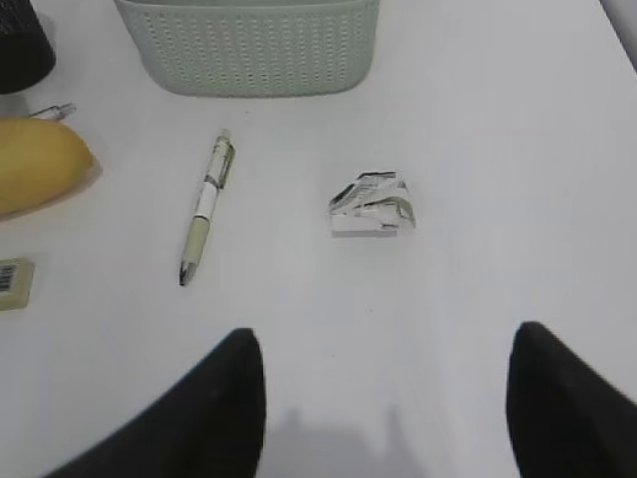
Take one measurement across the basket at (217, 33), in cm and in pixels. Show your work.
Physical size ~ 18.5 cm
Opposite edges: (130, 34), (374, 34)
Size in pixels = 374 - 130 = 244 px
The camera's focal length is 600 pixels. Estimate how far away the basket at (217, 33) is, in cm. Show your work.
Distance = focal length * physical size / size in pixels = 600 * 18.5 / 244 = 45.5 cm
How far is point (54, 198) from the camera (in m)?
0.435
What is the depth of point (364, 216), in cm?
41.9
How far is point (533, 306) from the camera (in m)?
0.391
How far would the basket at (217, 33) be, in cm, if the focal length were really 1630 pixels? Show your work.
Distance = focal length * physical size / size in pixels = 1630 * 18.5 / 244 = 123.6 cm
